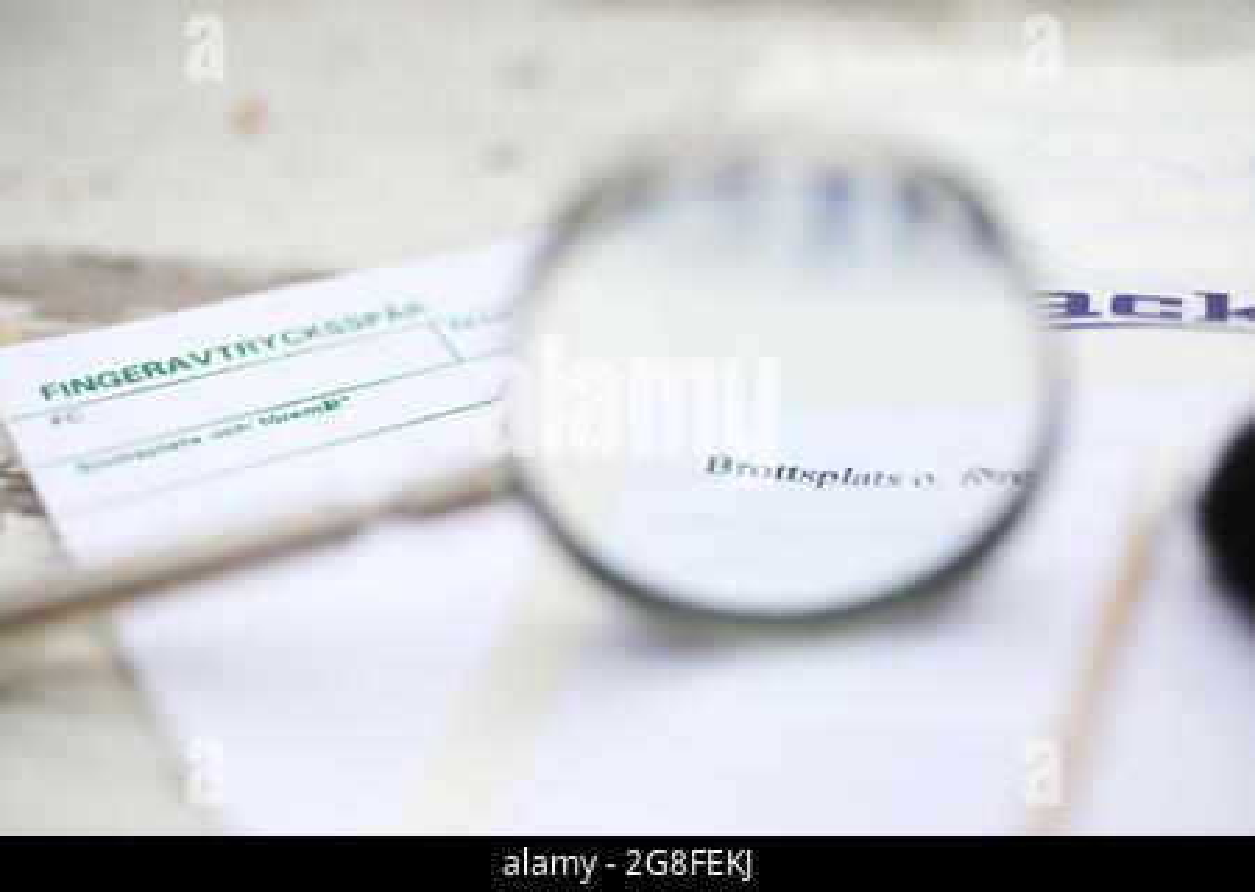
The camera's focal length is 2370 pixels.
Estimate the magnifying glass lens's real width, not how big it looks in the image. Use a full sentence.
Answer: A gripper closing on the magnifying glass lens needs an opening of about 7.7 centimetres.
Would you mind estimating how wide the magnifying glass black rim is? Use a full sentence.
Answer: A gripper closing on the magnifying glass black rim needs an opening of about 7.0 centimetres.
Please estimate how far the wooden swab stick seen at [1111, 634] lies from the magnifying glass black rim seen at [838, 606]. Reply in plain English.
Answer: Straight-line distance, the wooden swab stick seen at [1111, 634] to the magnifying glass black rim seen at [838, 606]: 3.8 centimetres.
